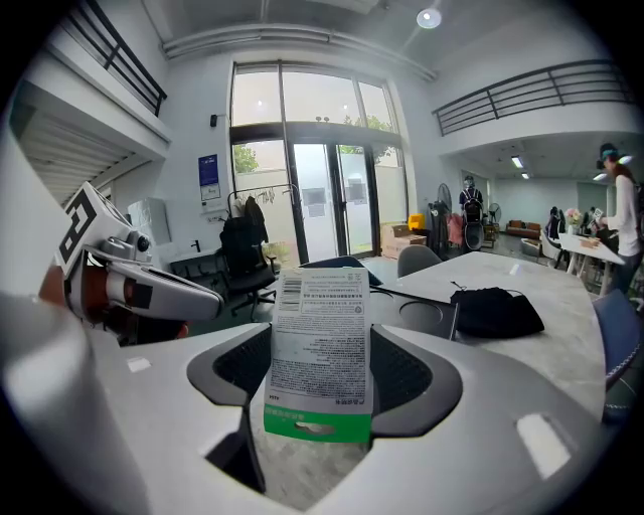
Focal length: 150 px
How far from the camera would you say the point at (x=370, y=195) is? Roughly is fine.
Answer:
It's about 2.9 m away.
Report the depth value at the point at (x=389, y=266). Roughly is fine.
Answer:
It's roughly 2.5 m from the lens.
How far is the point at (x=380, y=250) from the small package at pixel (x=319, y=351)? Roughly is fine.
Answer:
Approximately 3.2 m.
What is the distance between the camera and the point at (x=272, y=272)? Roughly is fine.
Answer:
Estimated at 1.7 m.
